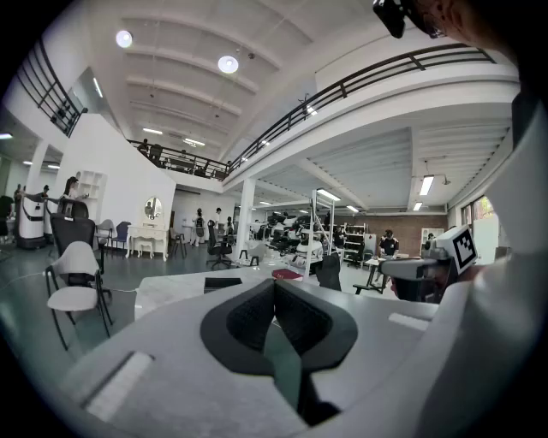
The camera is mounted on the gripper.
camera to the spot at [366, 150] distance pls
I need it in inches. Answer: ~76.0in.
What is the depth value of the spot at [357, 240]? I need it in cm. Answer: ~538.9cm.
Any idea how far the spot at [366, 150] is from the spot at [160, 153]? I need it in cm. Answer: ~672.3cm.
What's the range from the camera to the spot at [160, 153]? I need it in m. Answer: ~3.943m.
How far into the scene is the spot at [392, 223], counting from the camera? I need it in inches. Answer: ~178.4in.
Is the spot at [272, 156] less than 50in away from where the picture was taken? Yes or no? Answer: No.
